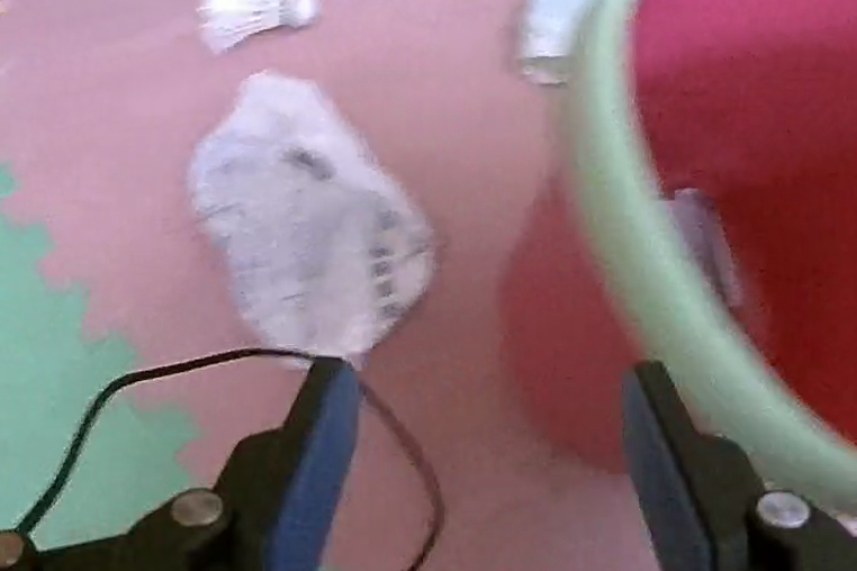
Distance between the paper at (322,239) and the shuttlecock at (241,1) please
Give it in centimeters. around 18.7 centimeters
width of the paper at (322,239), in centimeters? around 10.5 centimeters
